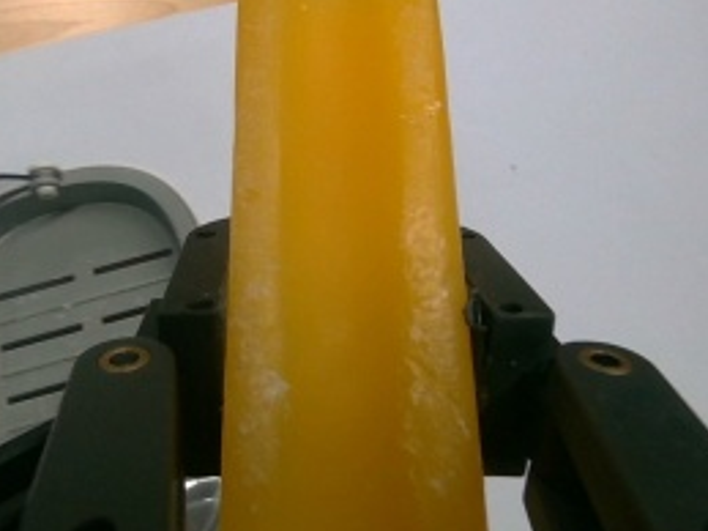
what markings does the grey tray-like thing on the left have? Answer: it has rows of dark, narrow slots across it.
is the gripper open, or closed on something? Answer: closed around an orange-yellow block
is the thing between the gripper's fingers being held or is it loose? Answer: looks held
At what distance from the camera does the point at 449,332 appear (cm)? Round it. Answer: The depth is 8 cm.
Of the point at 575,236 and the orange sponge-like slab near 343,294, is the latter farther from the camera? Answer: No
